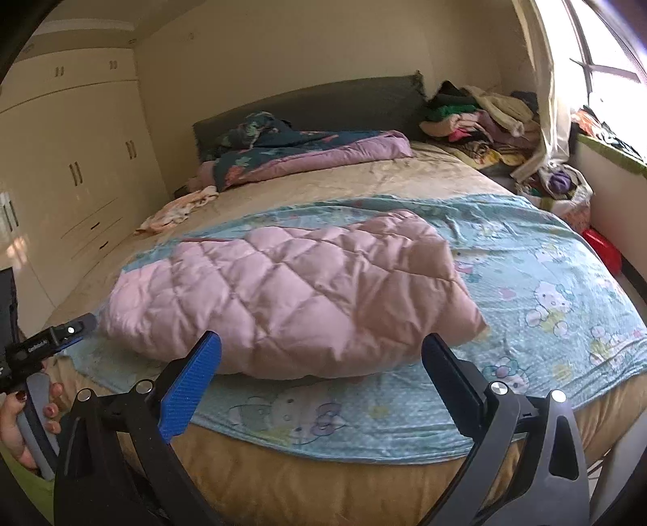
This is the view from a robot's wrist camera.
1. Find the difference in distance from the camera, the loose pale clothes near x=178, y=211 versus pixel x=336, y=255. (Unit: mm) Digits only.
832
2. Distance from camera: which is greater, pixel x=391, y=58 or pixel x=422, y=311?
pixel x=391, y=58
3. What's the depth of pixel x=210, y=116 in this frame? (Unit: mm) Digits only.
2012
